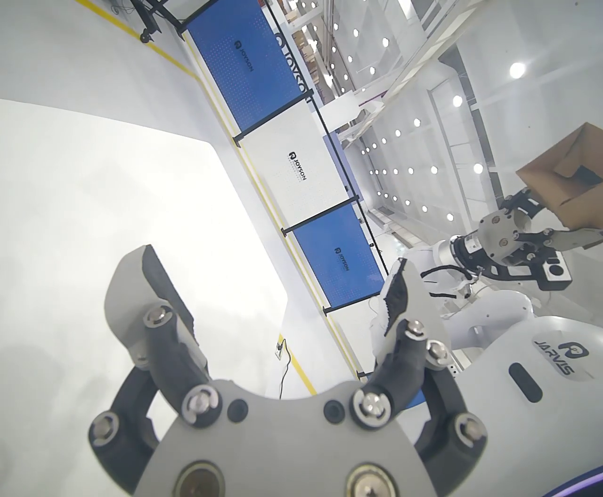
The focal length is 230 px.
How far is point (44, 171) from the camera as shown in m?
0.234

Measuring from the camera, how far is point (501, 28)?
2750mm

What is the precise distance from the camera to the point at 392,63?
4.744 m

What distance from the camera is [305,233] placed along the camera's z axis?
3.289 m

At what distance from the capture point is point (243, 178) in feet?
9.226

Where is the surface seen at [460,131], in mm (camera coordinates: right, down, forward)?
(3480, -2449, 4355)

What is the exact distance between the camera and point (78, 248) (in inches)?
9.57

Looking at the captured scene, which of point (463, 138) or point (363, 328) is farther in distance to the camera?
point (463, 138)

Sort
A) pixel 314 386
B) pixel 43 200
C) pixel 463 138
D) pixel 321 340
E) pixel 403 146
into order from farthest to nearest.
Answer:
pixel 403 146 → pixel 463 138 → pixel 321 340 → pixel 314 386 → pixel 43 200

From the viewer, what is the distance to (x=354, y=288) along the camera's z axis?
3.439m

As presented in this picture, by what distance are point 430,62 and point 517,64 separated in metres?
1.700

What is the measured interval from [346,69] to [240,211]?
7.190m

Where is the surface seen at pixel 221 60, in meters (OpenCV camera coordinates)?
(-0.837, -2.390, 2.695)

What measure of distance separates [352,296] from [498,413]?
3297 mm

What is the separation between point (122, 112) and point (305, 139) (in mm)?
2098

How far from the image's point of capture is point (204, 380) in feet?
0.216

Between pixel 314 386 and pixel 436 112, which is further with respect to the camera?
pixel 436 112
